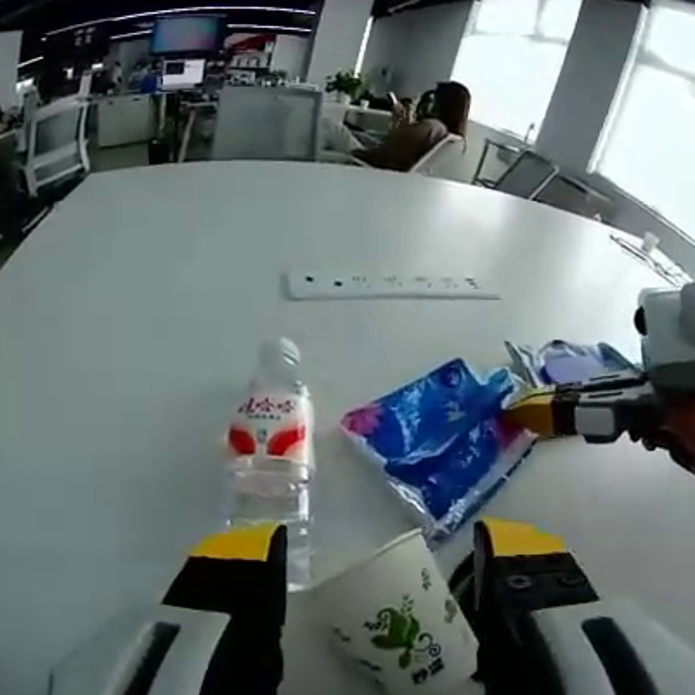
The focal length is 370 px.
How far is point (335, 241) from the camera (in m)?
0.508
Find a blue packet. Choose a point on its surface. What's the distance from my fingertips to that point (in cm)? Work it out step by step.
Where the fingertips would meet: pixel (374, 506), depth ≈ 12.4 cm
Blue packet: pixel (442, 446), depth ≈ 25.4 cm
Forward = object depth − fingertip depth = 25.4 − 12.4 = 13.0 cm
Right of the fingertips ≈ 4.6 cm
Down from the fingertips ≈ 0.7 cm
Total distance = √(forward² + right² + down²) = √(13.0² + 4.6² + 0.7²) = 13.8 cm
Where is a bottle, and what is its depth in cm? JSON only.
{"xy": [272, 423], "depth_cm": 20.3}
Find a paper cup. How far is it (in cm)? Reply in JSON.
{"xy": [392, 614], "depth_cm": 13.7}
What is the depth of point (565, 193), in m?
2.049
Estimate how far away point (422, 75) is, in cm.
387.3
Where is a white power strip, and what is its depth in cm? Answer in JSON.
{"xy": [304, 285], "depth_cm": 40.8}
